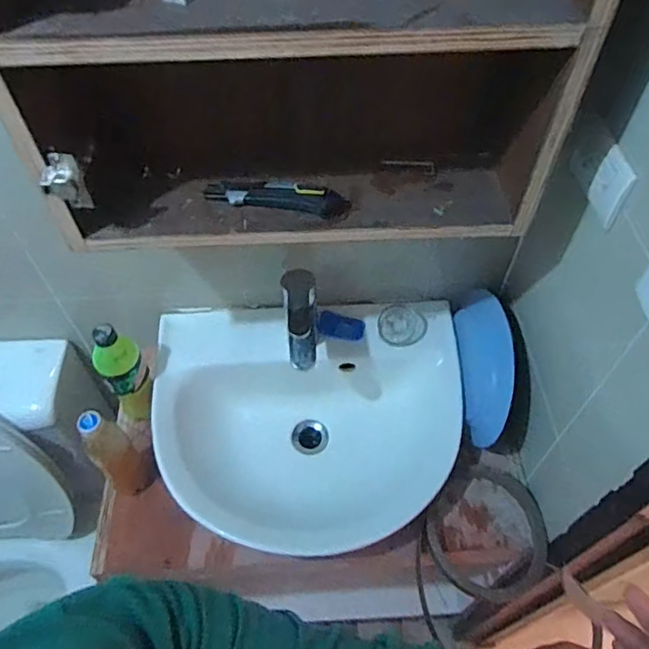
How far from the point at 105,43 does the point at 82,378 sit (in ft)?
2.157

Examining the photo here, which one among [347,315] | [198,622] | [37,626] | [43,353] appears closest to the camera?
[37,626]

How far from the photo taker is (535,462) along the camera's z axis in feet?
2.582

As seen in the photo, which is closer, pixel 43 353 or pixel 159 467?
pixel 159 467

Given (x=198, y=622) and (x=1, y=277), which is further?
(x=1, y=277)

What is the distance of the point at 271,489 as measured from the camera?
830mm

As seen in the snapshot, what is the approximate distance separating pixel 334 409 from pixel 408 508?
0.220 metres

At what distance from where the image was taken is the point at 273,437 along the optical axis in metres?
0.917

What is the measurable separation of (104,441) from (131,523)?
0.514 ft

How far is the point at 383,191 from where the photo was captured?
2.037ft

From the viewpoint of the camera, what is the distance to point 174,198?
24.34 inches

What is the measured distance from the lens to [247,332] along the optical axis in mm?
889

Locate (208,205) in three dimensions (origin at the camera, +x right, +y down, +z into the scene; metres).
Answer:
(-0.131, -0.133, 0.611)

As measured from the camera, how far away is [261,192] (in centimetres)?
60.6

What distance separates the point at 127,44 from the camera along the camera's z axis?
42.7cm

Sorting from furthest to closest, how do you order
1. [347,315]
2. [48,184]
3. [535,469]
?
[347,315] > [535,469] > [48,184]

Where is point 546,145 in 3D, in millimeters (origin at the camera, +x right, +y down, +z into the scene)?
(209, -168, 513)

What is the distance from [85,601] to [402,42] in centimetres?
46.5

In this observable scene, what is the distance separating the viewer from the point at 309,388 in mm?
916

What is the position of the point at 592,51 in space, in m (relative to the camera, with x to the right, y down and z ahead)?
(0.216, -0.219, 0.439)

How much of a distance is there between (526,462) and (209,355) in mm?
513

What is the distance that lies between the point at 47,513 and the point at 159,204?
2.260 ft

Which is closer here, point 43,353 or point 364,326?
point 364,326
